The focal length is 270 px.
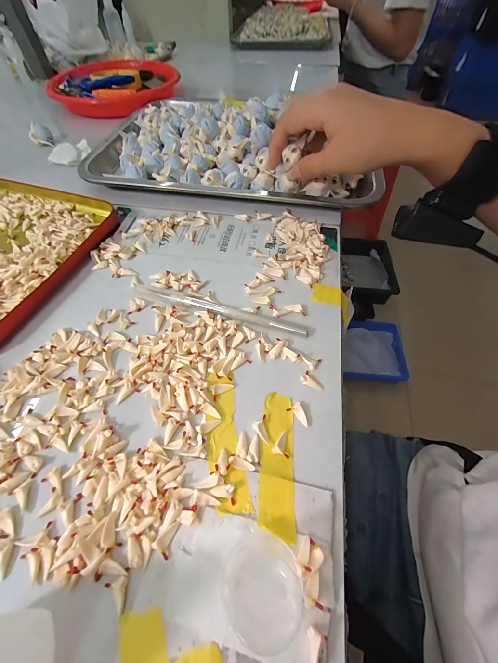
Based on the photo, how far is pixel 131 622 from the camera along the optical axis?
12.5 cm

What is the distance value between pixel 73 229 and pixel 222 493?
28.8cm

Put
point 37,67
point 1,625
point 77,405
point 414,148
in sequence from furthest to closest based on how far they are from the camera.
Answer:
point 37,67 > point 414,148 > point 77,405 > point 1,625

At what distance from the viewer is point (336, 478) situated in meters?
0.16

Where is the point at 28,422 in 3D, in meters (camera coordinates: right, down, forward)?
(-0.144, 0.059, 0.178)

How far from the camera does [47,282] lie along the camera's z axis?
241 millimetres

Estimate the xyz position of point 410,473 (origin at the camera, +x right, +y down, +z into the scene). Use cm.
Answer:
(17.8, 15.7, 30.2)

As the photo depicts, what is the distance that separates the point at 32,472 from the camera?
163mm

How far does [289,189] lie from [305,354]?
0.19 m

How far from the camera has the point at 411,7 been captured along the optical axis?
2.540 ft

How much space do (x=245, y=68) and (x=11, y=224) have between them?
0.81m

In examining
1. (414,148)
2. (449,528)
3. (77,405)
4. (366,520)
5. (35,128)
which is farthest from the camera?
(35,128)

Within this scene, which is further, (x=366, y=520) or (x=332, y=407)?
(x=366, y=520)

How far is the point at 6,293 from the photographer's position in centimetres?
23.3

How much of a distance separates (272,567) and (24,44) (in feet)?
2.89

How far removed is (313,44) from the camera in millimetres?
673

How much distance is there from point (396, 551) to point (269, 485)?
0.20 metres

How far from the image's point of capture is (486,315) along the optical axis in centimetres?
102.7

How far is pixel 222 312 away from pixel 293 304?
6.0 cm

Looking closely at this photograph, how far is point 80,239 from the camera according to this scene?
0.27 metres

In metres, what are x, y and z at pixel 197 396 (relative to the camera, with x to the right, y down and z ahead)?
(-0.034, 0.043, 0.183)

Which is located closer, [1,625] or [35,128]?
[1,625]

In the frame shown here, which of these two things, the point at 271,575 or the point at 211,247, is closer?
the point at 271,575
